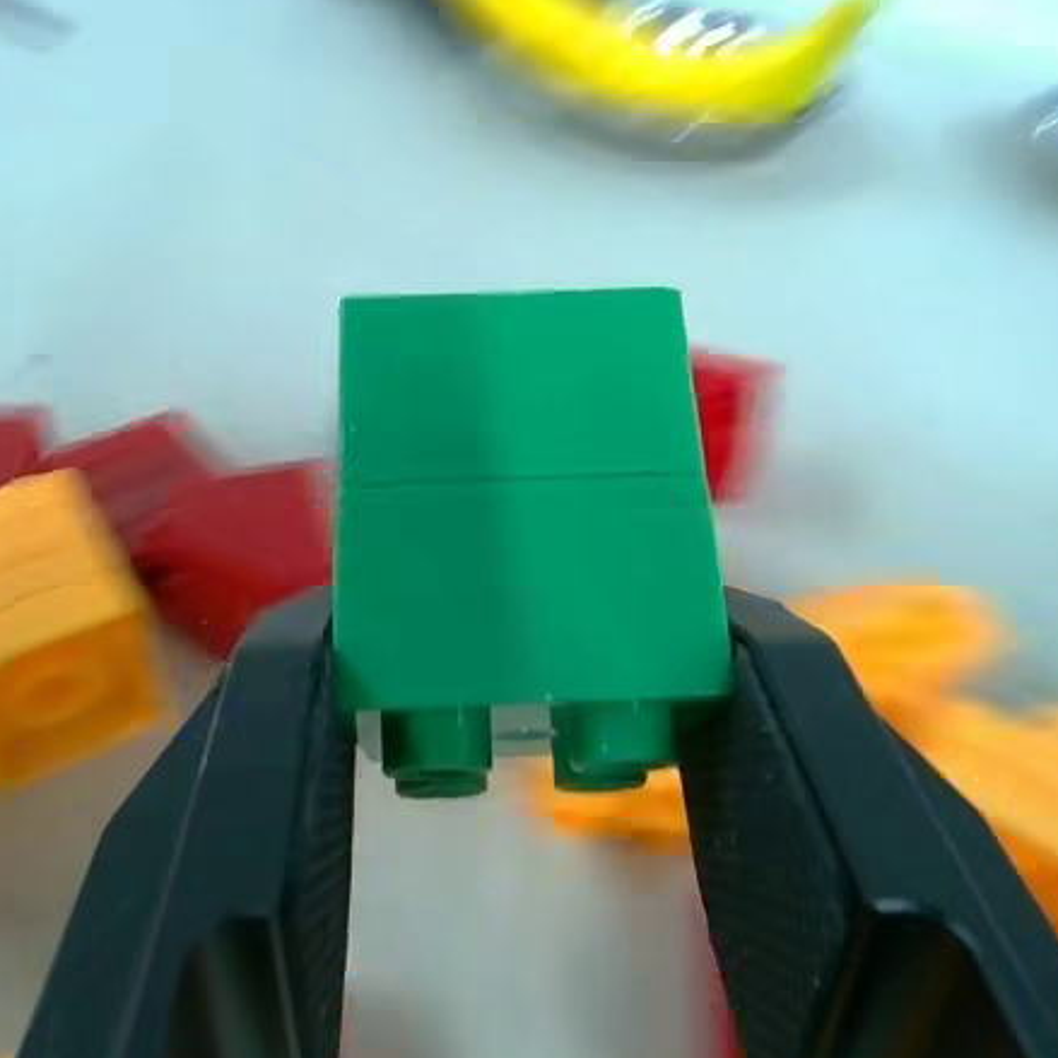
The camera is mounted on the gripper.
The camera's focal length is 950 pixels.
What distance is the green block at (521,502) from the camera at? In mm, please. A rough figure will do. Number only.
85
How wide do my fingers need to spread to hold the green block at (521,502)? In mm, please. A rough figure will do. Number only.
33
